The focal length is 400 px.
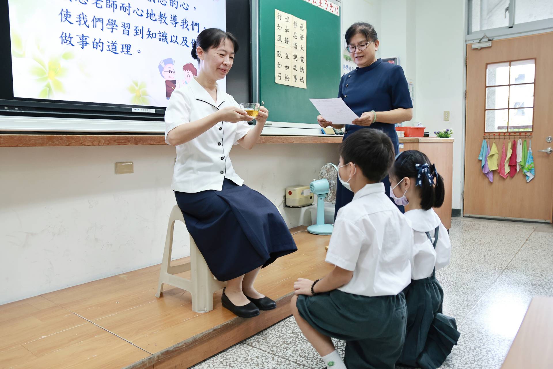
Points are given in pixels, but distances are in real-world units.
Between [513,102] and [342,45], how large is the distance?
2174 millimetres

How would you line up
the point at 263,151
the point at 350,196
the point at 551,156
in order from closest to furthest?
the point at 350,196 < the point at 263,151 < the point at 551,156

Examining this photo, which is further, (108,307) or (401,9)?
(401,9)

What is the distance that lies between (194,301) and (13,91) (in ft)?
4.04

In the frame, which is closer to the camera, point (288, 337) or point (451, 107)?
point (288, 337)

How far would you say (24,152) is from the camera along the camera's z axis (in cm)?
189

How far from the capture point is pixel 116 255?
7.47ft

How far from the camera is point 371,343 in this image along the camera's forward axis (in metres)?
1.33

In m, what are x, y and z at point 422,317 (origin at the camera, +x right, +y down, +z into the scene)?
(0.55, 0.50, 1.50)

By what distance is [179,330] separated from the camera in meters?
1.58

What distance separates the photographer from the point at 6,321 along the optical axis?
1.68 meters

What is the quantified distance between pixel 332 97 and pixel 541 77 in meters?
2.56

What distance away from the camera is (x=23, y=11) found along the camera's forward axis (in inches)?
70.7

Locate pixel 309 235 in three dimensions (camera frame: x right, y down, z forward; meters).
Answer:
(0.27, 0.41, 3.31)

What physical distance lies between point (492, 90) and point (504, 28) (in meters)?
0.70

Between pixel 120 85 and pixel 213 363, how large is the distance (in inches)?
58.9

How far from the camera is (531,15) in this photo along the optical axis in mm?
4559

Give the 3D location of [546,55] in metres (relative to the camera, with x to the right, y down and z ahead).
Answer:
(2.98, -1.42, 4.45)

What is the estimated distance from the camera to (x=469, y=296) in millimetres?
2232

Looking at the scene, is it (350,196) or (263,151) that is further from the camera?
(263,151)

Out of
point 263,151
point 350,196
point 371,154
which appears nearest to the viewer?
point 371,154

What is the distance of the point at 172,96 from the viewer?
1727 millimetres

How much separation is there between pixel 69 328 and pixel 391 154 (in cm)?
142
